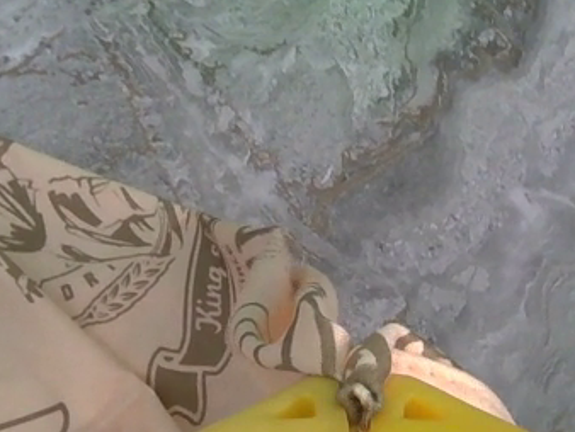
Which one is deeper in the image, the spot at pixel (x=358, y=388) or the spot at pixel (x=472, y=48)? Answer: The spot at pixel (x=472, y=48).
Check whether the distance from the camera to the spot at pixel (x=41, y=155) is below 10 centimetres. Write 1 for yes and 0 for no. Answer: 0
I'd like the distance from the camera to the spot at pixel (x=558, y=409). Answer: 26.7 centimetres.
